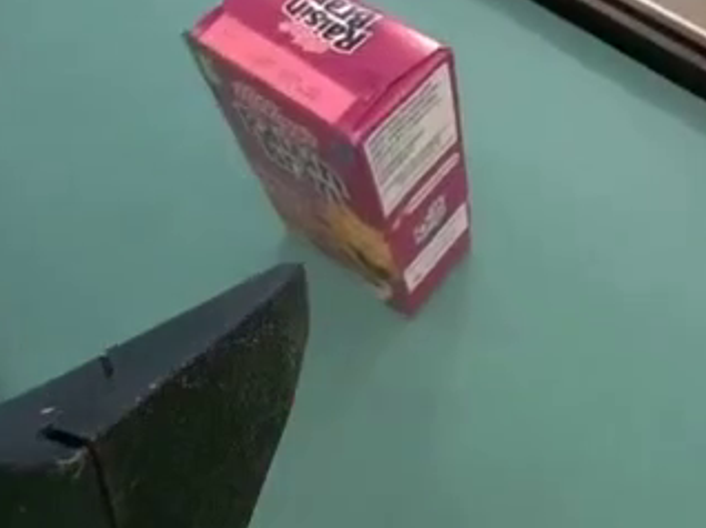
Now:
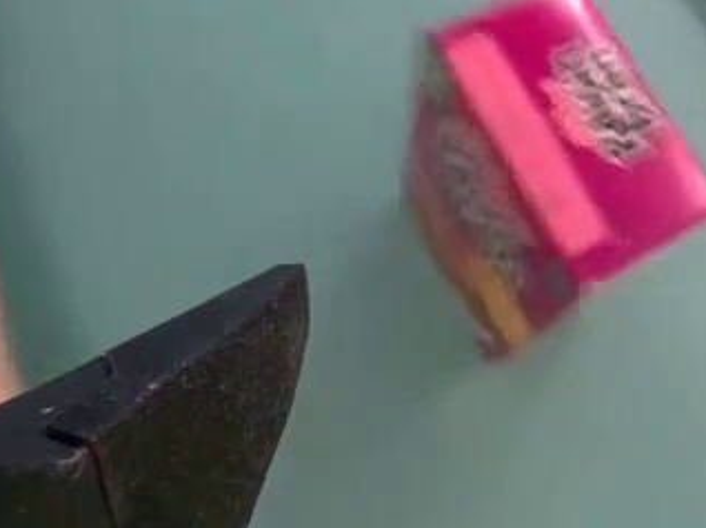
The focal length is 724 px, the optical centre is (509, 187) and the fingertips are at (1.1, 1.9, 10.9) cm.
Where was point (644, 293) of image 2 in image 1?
[517, 207]
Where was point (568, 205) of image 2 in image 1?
[324, 91]
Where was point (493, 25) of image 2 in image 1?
[229, 8]
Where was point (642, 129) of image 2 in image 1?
[366, 26]
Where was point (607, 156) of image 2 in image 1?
[341, 50]
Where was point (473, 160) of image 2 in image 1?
[262, 111]
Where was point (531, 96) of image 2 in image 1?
[273, 38]
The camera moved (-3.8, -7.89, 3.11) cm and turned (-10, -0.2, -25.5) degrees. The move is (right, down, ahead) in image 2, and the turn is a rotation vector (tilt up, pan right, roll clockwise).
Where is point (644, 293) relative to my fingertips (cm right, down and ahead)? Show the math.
Same point in image 1: (517, 207)
Lens distortion: small
Without the rotation = (517, 207) rotated by (10, 0.2, 25.5) degrees = (538, 86)
Parallax in y = 86 - 293 = -207 px
Pixels from centre = 86 - 187 = -101 px
Depth = (focal length * move down - pixels from centre * move ahead) / parallax = (724 * (-7.89) - (-101) * 3.11) / (-207) = (-5712.36 - (-314.11)) / (-207) = -5398.25 / (-207) = 26.1 cm
Right of the camera = (x - centre x) * depth / focal length = (644 - 509) * 26.1 / 724 = 4.9 cm
Down from the camera = (y - centre y) * depth / focal length = (293 - 187) * 26.1 / 724 = 3.8 cm
From the fingertips = (right, down, depth) - fingertips = (4.9, 3.8, 26.1) - (1.1, 1.9, 10.9) = (3.8, 1.9, 15.2) cm
Is that point where the fingertips would close? no
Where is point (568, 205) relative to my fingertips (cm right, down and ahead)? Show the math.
Same point in image 1: (324, 91)
Lens distortion: small
Without the rotation = (324, 91) rotated by (10, 0.2, 25.5) degrees = (408, -112)
Parallax in y = -112 - 205 = -317 px
Pixels from centre = -112 - 187 = -299 px
Depth = (focal length * move down - pixels from centre * move ahead) / parallax = (724 * (-7.89) - (-299) * 3.11) / (-317) = (-5712.36 - (-929.89)) / (-317) = -4782.47 / (-317) = 15.1 cm
Right of the camera = (x - centre x) * depth / focal length = (568 - 509) * 15.1 / 724 = 1.2 cm
Down from the camera = (y - centre y) * depth / focal length = (205 - 187) * 15.1 / 724 = 0.4 cm
From the fingertips = (right, down, depth) - fingertips = (1.2, 0.4, 15.1) - (1.1, 1.9, 10.9) = (0.1, -1.5, 4.2) cm
Is that point where the fingertips would close? no
